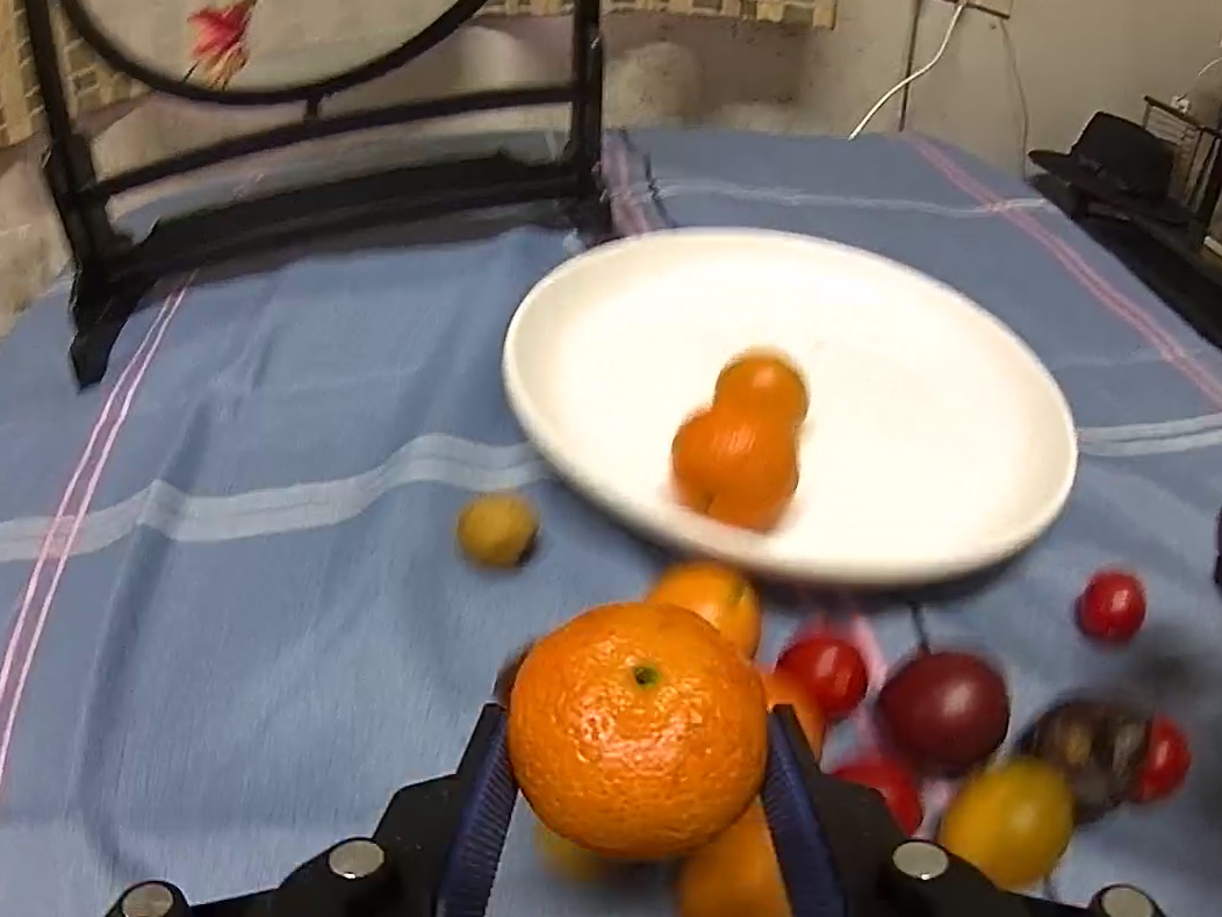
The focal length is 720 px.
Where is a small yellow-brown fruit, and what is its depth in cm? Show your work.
Location: (498, 530)
Edges: (454, 530), (539, 530)
Size in pixels = 539 − 454 = 85 px
Actual size ≈ 3.0 cm
Depth = focal length × actual size ÷ size in pixels = 720 × 3.0 ÷ 85 = 25.4 cm
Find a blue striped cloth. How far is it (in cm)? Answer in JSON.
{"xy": [181, 667], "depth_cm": 21.1}
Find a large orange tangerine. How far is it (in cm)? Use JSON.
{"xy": [637, 728], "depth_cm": 10.3}
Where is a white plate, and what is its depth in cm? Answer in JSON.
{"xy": [935, 389], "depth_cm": 33.1}
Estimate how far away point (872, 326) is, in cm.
36.1
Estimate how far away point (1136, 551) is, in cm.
26.8
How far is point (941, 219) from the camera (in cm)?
50.8
